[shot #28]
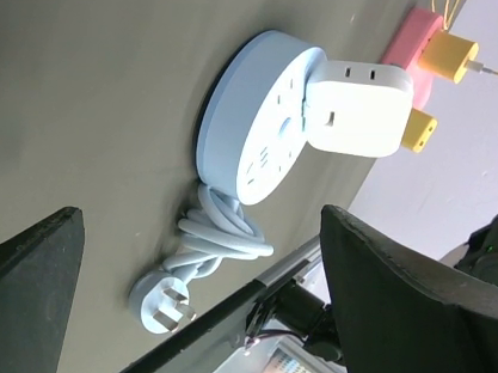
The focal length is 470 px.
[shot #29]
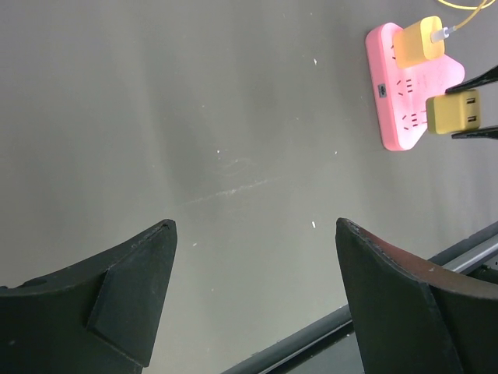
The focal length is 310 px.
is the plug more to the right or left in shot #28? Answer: left
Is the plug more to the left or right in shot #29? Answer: right
